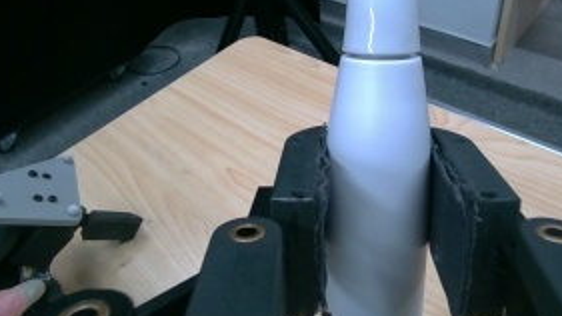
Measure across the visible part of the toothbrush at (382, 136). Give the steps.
True size ≈ 2.2 cm
Edge pixels: (326, 135), (430, 137)
Size in the image = √((430 − 326)² + (137 − 135)²) = 104 px
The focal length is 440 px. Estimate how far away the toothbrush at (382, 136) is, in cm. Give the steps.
Depth = focal length × true size ÷ size in the image = 440 × 2.2 ÷ 104 = 9.3 cm
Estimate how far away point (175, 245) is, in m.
0.351
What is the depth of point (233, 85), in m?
0.496
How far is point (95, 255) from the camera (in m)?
0.350
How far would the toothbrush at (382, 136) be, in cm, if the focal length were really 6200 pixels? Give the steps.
Depth = focal length × true size ÷ size in the image = 6200 × 2.2 ÷ 104 = 131.2 cm
